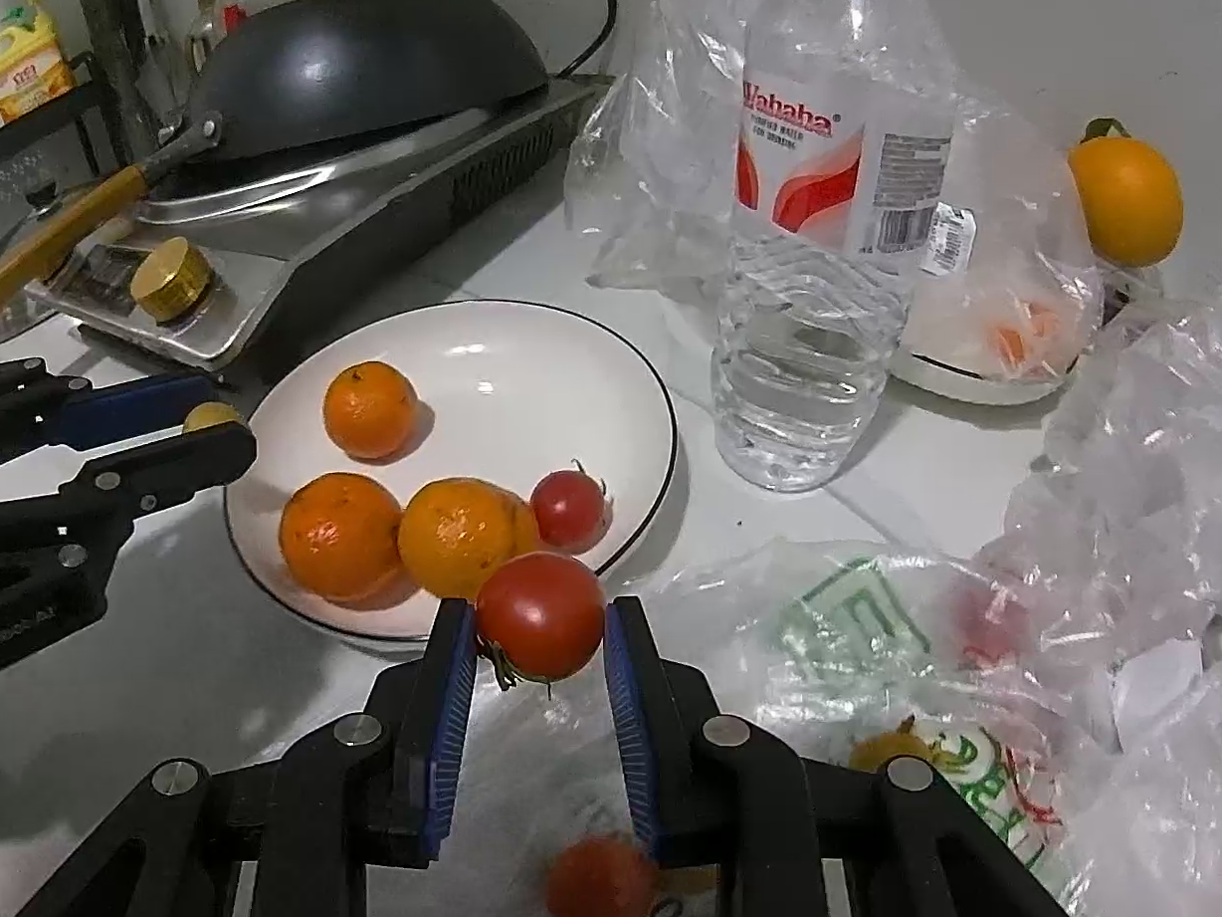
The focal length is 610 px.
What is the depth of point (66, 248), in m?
0.301
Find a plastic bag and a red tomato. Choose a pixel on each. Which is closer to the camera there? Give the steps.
Plastic bag: at (894, 698), depth ≈ 15.7 cm
Red tomato: at (540, 614), depth ≈ 11.6 cm
Comparison: 11.6 < 15.7
Answer: red tomato
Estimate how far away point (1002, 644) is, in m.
0.137
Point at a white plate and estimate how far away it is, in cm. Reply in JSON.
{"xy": [498, 358], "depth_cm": 28.5}
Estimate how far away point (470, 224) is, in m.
0.429
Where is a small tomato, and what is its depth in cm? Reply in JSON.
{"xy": [567, 507], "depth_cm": 20.4}
